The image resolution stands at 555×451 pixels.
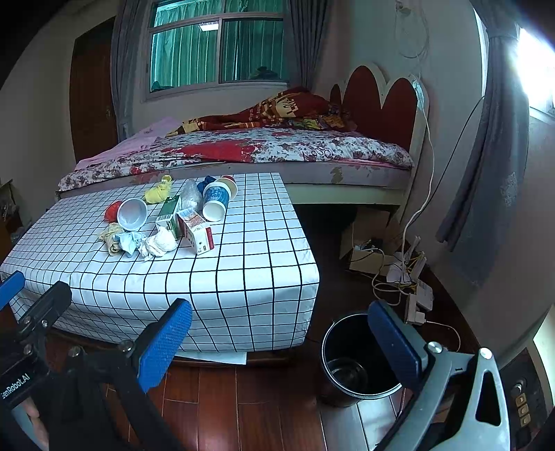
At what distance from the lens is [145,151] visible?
80.7 cm

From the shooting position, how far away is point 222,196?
0.47 m

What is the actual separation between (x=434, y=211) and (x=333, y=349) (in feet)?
2.58

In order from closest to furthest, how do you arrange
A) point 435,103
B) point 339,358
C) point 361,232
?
point 339,358
point 435,103
point 361,232

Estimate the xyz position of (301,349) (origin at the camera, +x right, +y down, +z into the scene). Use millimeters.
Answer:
(74, 373, 650)

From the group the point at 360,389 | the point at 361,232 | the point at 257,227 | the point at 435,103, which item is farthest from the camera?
the point at 361,232

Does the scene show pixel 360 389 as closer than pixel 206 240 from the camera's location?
No

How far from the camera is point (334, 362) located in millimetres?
580

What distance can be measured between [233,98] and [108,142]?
152.1 cm

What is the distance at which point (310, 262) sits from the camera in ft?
1.19

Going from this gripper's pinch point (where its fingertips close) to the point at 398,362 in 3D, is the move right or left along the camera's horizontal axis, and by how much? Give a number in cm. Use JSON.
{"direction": "right", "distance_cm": 5.1}

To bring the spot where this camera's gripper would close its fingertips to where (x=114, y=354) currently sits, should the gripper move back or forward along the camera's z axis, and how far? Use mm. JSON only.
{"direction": "back", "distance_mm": 71}

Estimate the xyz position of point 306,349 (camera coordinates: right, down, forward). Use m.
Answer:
(0.092, 0.374, 0.651)

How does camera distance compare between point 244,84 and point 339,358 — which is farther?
point 244,84

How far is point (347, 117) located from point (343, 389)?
169.0 cm

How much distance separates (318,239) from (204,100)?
5.958 feet

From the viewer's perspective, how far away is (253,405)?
483mm

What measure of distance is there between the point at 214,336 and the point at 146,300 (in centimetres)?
17.3

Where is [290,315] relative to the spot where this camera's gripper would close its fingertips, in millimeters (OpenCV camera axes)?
(20, 107, 256)

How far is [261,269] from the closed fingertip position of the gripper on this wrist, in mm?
220

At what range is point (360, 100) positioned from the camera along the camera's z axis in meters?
1.25

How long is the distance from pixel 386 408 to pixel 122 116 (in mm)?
2869

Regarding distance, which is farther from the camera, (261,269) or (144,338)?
(261,269)

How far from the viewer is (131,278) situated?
0.32 m

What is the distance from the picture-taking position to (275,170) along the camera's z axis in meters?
0.82

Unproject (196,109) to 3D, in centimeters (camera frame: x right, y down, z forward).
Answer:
(-85.0, -132.7, 177.1)

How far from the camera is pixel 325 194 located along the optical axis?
92.7cm
